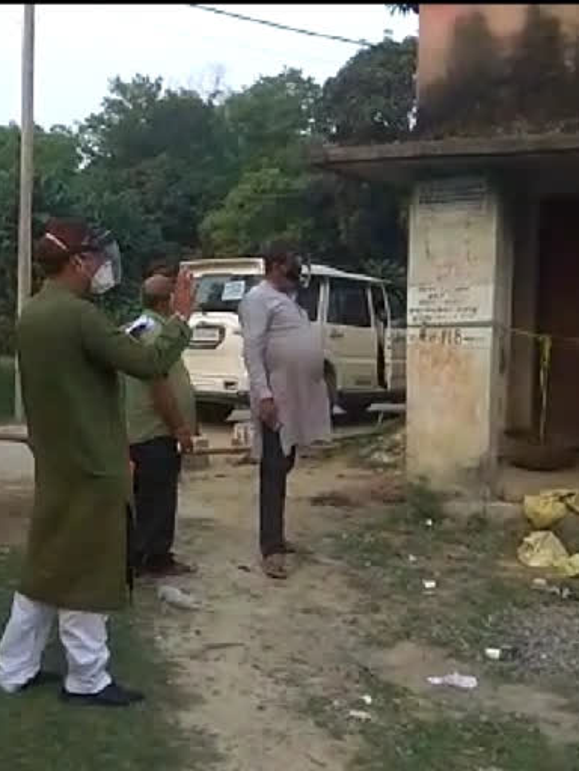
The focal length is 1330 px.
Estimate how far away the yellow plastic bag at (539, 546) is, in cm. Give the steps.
Endpoints: (516, 552), (568, 552)
Physical span ≈ 28.7 cm
Span in pixels = 568 - 516 = 52 px
Distance from the camera = focal length · physical span / span in pixels = 1330 · 28.7 / 52 = 734.1 cm
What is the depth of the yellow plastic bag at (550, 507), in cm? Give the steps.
Endpoints: (521, 510), (570, 510)
Physical span ≈ 28.3 cm
Span in pixels = 570 - 521 = 49 px
Distance from the camera = focal length · physical span / span in pixels = 1330 · 28.3 / 49 = 768.1 cm
